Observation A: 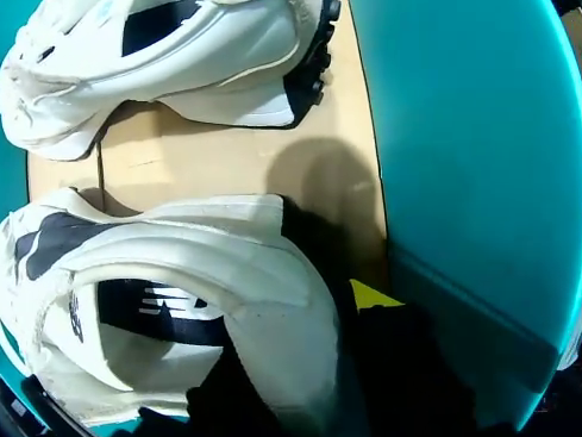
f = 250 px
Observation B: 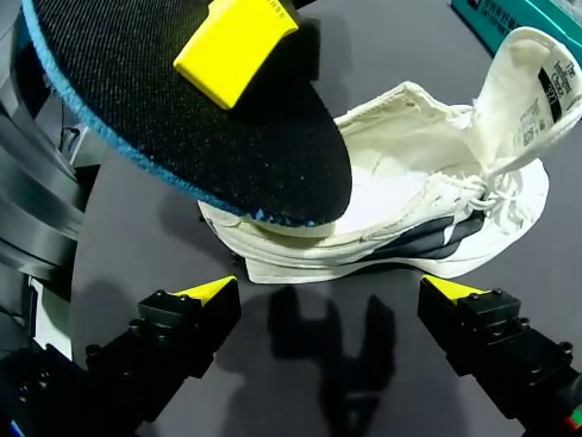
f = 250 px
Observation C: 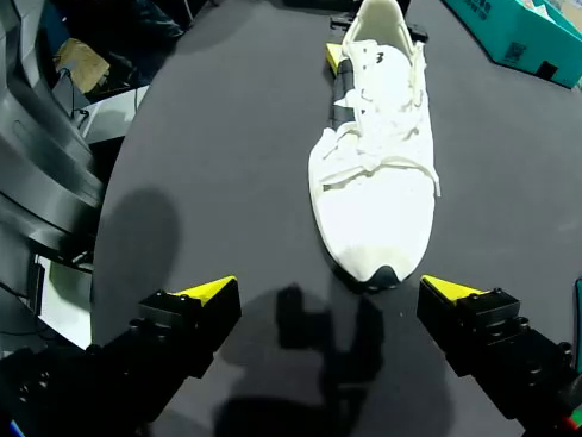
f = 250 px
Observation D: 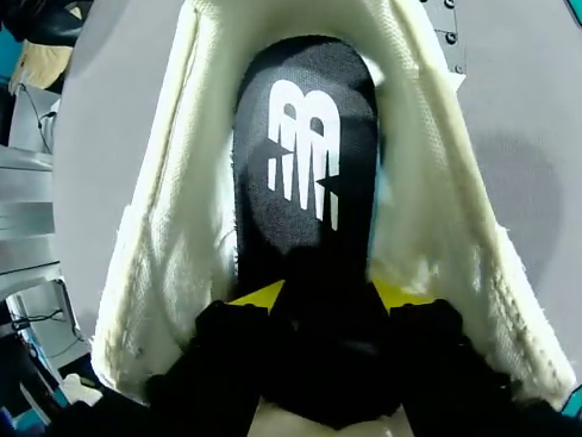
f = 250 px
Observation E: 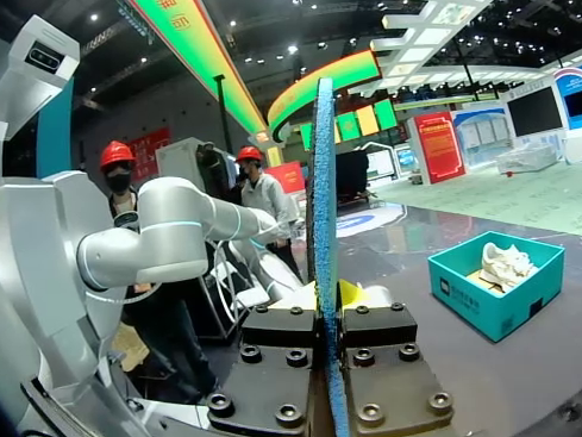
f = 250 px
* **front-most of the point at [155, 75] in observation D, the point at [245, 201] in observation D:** The point at [245, 201] in observation D
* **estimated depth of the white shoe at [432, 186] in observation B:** 9.0 centimetres
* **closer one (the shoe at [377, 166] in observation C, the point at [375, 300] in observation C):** The shoe at [377, 166] in observation C
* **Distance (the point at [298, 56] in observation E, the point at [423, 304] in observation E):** 782.5 centimetres
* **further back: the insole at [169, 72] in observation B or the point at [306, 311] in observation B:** The point at [306, 311] in observation B
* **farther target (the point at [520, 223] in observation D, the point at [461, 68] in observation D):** The point at [520, 223] in observation D
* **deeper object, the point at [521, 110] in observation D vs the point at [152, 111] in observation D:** The point at [152, 111] in observation D
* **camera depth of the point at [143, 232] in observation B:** 23.0 centimetres
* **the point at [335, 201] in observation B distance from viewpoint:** 9.7 centimetres
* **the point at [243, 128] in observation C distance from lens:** 28.1 centimetres
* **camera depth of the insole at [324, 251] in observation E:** 9.8 centimetres
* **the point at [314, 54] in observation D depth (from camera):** 8.7 centimetres
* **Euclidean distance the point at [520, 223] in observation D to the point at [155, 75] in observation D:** 27.8 centimetres
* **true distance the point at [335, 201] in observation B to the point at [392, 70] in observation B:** 27.2 centimetres
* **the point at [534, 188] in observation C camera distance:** 20.4 centimetres
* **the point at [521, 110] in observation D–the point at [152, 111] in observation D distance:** 25.6 centimetres
